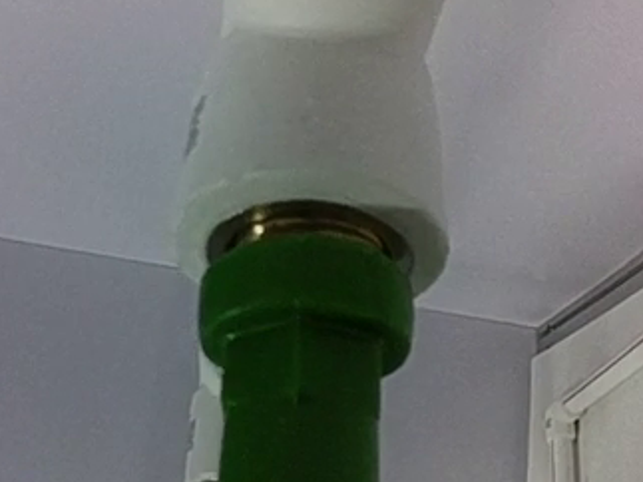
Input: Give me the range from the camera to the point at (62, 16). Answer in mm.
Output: 474 mm.
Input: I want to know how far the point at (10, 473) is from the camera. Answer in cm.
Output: 74.9 cm.
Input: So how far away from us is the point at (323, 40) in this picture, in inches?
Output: 3.5 in.
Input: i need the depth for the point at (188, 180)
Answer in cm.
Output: 8.7 cm.
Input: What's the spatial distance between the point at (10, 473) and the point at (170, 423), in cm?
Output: 21.3 cm.
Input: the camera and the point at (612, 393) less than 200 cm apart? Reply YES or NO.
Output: YES.
